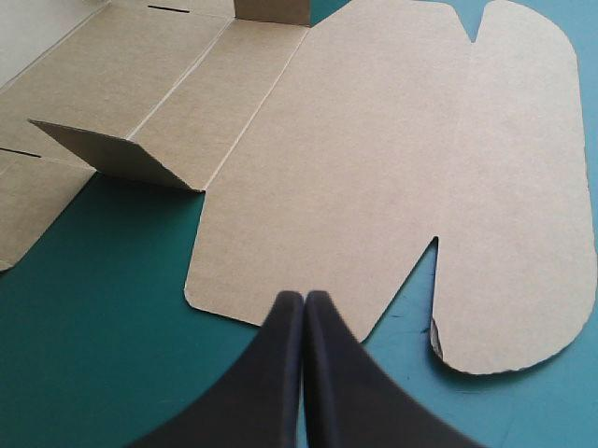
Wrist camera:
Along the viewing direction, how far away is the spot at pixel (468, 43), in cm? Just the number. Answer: 49.9
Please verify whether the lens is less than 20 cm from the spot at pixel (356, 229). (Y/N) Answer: N
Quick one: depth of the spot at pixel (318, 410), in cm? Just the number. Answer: 7.6
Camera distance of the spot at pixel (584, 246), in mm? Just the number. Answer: 315
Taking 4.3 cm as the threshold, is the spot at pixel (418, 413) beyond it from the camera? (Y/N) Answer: Y
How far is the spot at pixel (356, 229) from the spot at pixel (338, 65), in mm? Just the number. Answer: 217
